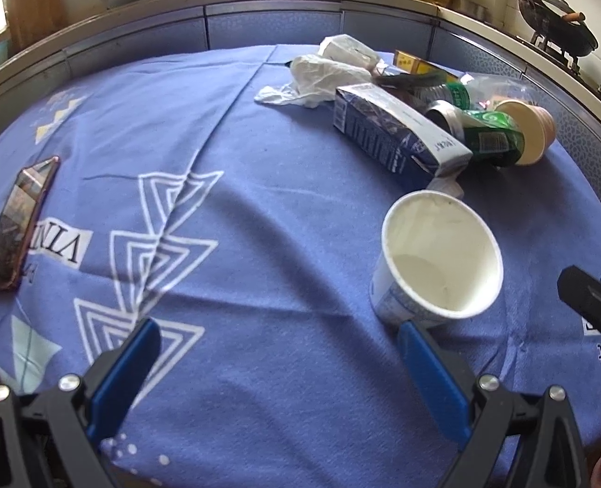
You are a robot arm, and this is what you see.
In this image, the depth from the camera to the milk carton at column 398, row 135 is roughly 18.7 centimetres.
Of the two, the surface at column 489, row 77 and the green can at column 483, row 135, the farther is the surface at column 489, row 77.
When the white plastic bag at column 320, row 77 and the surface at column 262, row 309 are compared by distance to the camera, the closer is the surface at column 262, row 309.
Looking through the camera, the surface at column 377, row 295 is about 14.7 centimetres away.
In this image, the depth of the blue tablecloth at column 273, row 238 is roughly 18.5 centimetres.
